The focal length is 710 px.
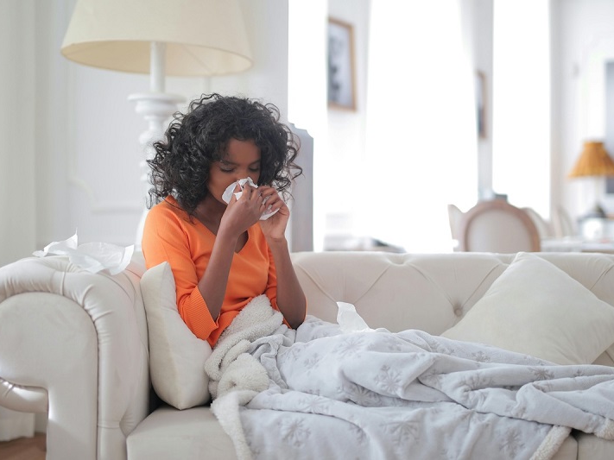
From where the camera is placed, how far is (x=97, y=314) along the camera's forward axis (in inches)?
51.5

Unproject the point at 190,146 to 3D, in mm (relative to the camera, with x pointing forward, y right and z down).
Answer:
(1749, -288, -207)

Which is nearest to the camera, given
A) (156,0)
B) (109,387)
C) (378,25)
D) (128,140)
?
(109,387)

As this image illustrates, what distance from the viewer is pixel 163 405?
1549mm

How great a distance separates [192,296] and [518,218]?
216 centimetres

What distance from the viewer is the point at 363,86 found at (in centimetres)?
437

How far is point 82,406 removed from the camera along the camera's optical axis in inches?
50.7

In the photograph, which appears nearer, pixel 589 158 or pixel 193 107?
pixel 193 107

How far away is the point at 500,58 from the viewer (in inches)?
275

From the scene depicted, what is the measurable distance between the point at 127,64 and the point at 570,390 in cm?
189

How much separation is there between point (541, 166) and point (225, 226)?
6.55 metres

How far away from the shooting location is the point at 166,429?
1.33m

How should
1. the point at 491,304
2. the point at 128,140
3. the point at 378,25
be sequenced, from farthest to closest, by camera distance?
the point at 378,25 > the point at 128,140 > the point at 491,304

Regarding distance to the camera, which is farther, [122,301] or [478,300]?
[478,300]

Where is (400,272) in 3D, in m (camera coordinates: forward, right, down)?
(2.05, 0.27, 0.12)

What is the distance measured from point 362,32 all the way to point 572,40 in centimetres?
437

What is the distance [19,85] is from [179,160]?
118 centimetres

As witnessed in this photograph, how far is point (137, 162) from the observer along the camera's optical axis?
2.96 m

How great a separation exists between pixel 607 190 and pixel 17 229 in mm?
6390

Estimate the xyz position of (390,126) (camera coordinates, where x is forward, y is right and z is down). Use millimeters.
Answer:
(4540, 534, -661)

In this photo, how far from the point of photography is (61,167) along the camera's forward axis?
2.90 meters

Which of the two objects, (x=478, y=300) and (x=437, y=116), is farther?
(x=437, y=116)

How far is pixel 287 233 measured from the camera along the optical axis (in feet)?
9.47
